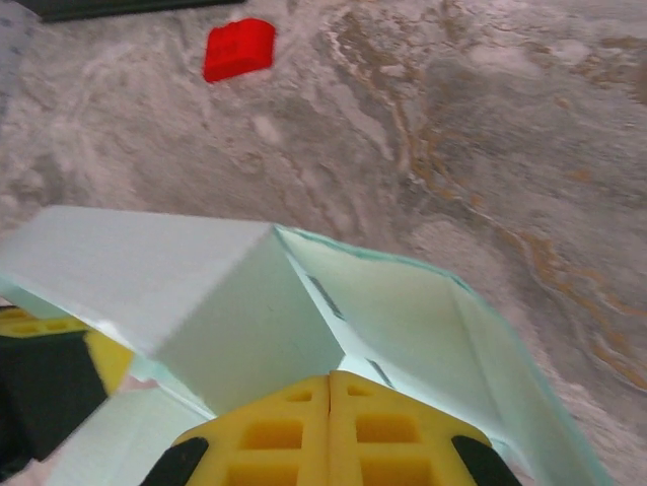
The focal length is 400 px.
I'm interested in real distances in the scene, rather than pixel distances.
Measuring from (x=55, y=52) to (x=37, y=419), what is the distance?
47.1 cm

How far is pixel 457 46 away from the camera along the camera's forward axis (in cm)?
22.7

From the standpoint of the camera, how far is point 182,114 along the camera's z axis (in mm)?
336

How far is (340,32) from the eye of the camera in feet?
0.883

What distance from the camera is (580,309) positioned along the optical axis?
0.177 meters

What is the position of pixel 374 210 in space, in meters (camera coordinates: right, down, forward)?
(0.030, -0.019, 0.234)

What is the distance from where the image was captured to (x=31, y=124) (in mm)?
466

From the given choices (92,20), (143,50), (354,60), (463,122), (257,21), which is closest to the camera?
(463,122)

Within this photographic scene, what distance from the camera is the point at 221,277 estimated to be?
96mm

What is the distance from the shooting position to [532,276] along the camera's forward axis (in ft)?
0.618

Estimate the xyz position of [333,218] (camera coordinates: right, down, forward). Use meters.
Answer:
(0.006, -0.015, 0.247)

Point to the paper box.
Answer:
(182,274)

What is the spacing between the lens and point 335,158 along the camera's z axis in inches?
10.00

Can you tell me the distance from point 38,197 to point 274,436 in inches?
18.76

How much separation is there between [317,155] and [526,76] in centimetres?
12.7

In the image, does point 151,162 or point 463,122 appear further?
point 151,162

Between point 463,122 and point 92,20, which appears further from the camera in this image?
point 92,20

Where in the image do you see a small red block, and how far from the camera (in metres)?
[238,48], 0.288 metres

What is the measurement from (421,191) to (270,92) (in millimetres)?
142
